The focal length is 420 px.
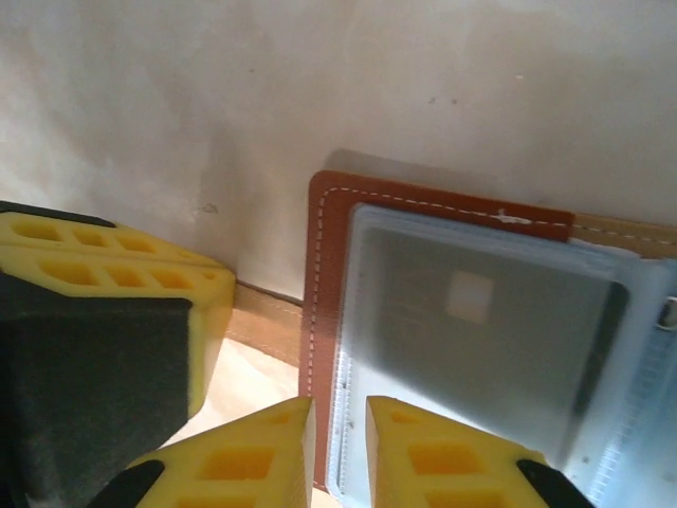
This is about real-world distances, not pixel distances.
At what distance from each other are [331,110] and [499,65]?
0.125 ft

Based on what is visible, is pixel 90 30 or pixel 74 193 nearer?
pixel 90 30

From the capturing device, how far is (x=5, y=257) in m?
0.079

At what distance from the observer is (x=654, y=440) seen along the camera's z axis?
0.080 m

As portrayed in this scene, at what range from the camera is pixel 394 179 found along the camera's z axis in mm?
98

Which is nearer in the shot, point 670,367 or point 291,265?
point 670,367

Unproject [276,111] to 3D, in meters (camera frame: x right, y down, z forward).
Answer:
(-0.016, -0.037, 0.106)

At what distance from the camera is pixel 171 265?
0.362 feet

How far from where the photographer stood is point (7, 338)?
65 millimetres

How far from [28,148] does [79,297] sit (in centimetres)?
11.8

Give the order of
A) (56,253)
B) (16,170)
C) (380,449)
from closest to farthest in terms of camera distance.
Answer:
(380,449)
(56,253)
(16,170)

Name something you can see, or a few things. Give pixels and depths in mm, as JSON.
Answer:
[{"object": "card holder", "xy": [323, 266], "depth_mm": 111}]

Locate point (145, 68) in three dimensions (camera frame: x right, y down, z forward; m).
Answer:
(-0.056, -0.056, 0.120)

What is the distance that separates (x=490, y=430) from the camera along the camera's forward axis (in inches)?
3.90

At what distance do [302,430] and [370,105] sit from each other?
0.070 metres

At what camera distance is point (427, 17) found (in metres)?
0.084

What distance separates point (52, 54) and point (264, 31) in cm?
8.5

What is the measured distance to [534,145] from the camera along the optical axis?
0.272 ft
